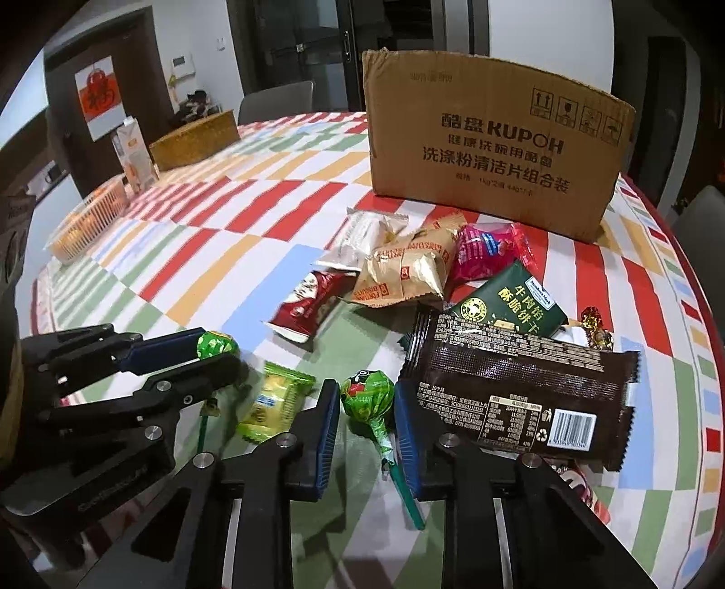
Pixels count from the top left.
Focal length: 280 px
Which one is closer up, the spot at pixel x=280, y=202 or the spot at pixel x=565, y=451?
the spot at pixel x=565, y=451

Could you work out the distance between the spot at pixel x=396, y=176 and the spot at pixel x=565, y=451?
approx. 252 millimetres

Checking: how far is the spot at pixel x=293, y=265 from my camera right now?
approx. 212 millimetres

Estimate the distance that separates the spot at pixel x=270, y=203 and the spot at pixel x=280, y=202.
approx. 14 millimetres

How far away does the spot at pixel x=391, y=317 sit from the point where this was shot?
approx. 172 millimetres

